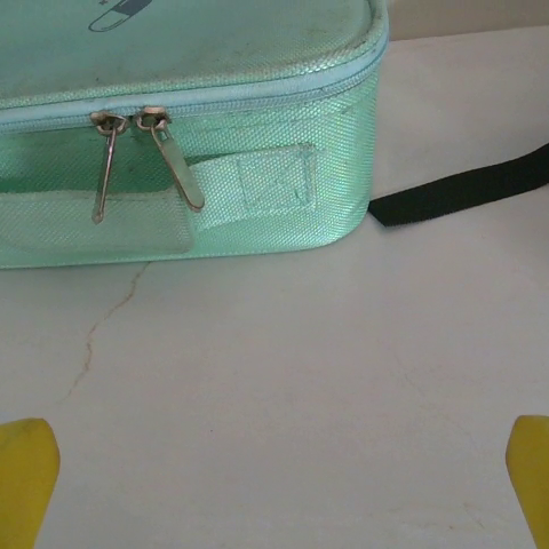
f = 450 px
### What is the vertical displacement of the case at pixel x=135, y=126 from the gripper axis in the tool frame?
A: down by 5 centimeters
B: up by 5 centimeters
B

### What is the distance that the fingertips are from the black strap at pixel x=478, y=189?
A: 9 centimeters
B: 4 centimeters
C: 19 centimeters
C

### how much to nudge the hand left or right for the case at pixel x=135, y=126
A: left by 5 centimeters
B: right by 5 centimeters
A

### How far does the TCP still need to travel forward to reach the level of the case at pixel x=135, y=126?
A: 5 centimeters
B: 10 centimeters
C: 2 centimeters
B

